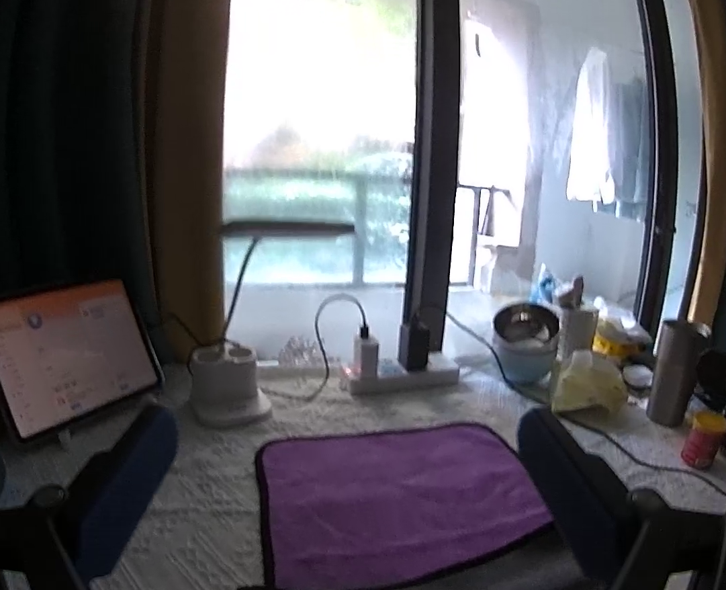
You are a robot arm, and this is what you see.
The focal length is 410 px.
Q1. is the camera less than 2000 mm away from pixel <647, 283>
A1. Yes.

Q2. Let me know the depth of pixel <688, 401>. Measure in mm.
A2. 465

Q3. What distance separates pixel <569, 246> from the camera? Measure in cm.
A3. 99.7

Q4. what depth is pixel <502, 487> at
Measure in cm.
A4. 39.2

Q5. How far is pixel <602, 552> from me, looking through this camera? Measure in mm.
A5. 63

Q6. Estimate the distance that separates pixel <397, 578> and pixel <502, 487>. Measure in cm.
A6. 17.1

